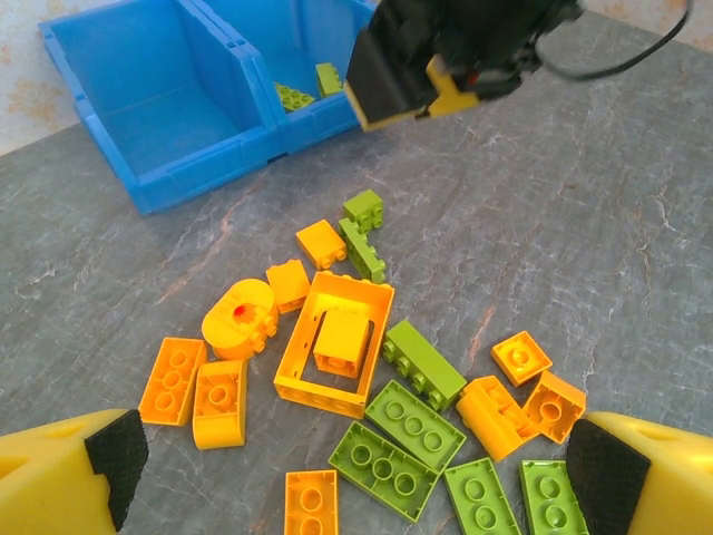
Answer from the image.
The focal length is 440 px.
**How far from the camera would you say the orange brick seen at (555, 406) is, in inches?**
11.9

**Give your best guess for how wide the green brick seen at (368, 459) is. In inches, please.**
1.3

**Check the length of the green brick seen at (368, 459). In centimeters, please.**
6.5

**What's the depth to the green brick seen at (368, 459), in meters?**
0.277

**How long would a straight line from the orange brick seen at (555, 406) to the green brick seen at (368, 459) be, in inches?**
5.3

